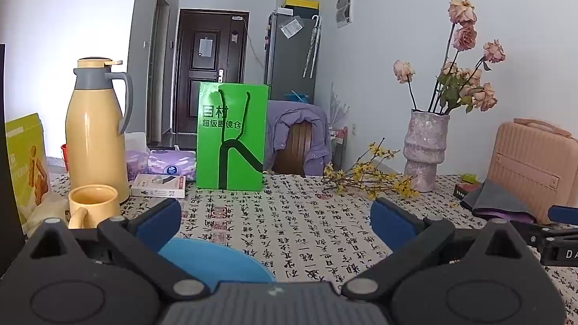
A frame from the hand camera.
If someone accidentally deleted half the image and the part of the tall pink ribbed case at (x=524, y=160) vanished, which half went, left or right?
Right.
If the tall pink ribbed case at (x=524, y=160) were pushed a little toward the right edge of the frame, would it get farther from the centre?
Yes.
